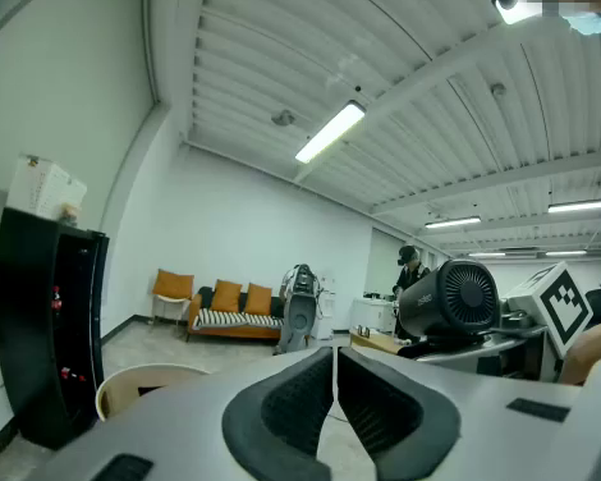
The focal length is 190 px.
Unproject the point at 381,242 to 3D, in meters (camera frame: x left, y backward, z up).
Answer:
(-2.019, -4.537, -0.035)

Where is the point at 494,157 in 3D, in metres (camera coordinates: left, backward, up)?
(-2.467, -1.674, 1.157)

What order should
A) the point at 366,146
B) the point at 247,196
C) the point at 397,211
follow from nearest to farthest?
the point at 366,146
the point at 247,196
the point at 397,211

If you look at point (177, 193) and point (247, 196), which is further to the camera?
point (247, 196)

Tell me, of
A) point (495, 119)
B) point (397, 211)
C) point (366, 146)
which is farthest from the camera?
point (397, 211)

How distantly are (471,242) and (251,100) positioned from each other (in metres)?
6.392

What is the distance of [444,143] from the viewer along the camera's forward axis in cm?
189.0

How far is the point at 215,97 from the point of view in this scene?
6.943 feet

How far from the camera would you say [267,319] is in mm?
2716

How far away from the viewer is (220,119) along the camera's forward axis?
251.0 centimetres

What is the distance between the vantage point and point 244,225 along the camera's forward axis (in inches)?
127.58

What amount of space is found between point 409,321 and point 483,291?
0.282 feet

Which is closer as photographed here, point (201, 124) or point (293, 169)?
point (201, 124)

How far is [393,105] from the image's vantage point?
150.0cm

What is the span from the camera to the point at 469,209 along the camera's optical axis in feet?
9.992

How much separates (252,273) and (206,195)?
4.818 ft

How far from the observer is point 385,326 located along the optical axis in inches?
142.05

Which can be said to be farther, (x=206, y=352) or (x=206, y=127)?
(x=206, y=127)

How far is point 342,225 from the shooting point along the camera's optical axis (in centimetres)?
404.7

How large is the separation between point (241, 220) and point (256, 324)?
5.497 feet

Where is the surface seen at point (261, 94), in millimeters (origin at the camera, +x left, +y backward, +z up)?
(499, -1971, 1679)

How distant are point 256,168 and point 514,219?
17.989 feet

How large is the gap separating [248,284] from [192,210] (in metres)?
1.474
